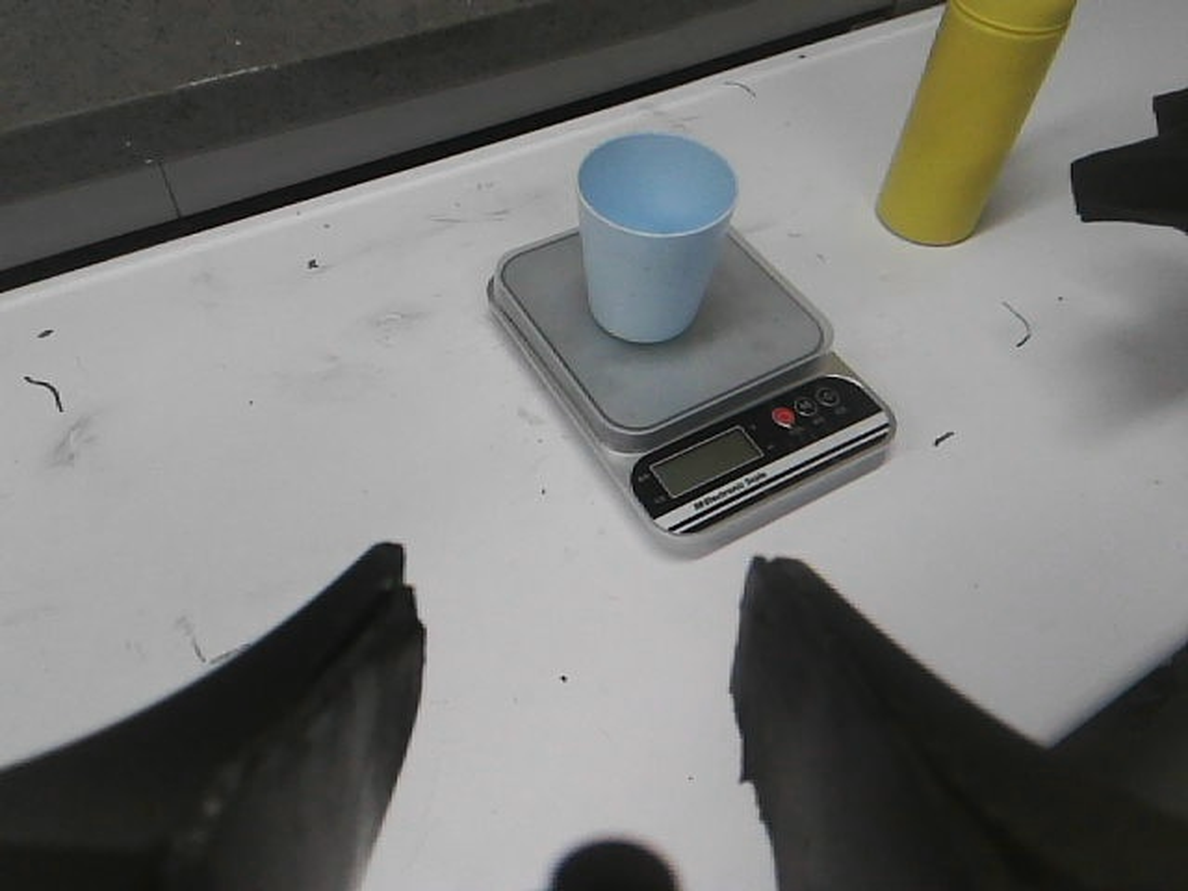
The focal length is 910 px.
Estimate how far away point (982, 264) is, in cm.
57.7
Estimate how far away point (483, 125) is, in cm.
63.2
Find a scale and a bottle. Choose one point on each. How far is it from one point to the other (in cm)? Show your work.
Scale: at (732, 422), depth ≈ 45.8 cm
Bottle: at (992, 54), depth ≈ 48.7 cm
Offset in the image plane ≈ 24.0 cm
Depth offset = 48.7 - 45.8 = 2.9 cm
Distance = √(offset in the image plane² + depth offset²) = √(24.0² + 2.9²) = 24.2 cm
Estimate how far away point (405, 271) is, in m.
0.55
